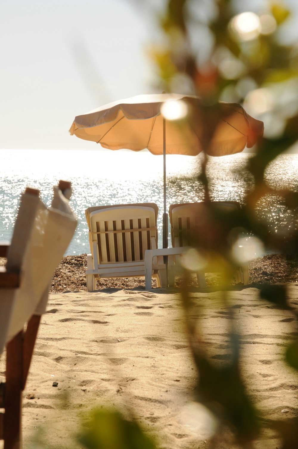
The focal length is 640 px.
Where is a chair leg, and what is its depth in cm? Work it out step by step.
Pixel: (29, 344)
Opposite edges: (22, 388), (35, 314)
Size in pixels = √((35 - 22)² + (388 - 314)²) = 75 px
Physical size ≈ 27.9 cm
Depth = focal length · physical size / size in pixels = 640 · 27.9 / 75 = 238.1 cm
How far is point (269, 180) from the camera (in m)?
1.572
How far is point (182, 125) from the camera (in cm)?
156.6
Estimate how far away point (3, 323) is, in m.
2.153
